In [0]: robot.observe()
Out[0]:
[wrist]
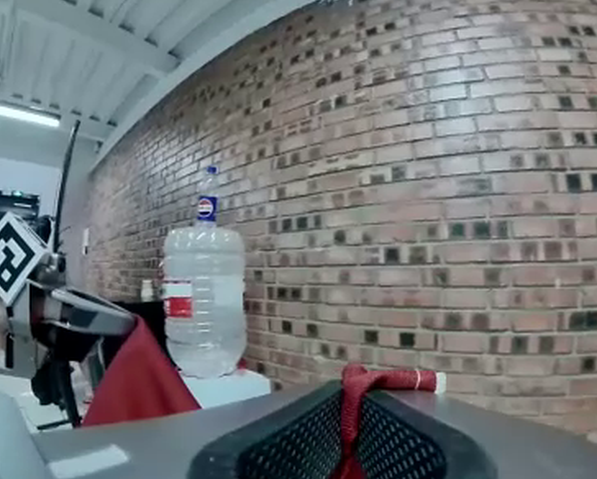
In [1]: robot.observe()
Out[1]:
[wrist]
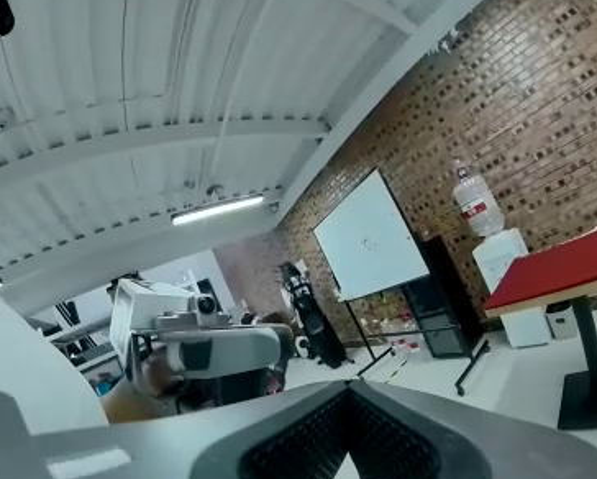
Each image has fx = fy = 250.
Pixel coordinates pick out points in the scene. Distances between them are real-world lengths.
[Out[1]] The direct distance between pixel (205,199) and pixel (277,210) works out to 1.305 m.
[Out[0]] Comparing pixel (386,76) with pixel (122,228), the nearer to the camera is pixel (386,76).
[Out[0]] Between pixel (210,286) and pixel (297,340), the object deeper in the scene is pixel (297,340).
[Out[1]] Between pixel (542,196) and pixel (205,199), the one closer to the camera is pixel (542,196).
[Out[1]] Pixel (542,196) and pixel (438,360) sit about 1.643 m from each other.
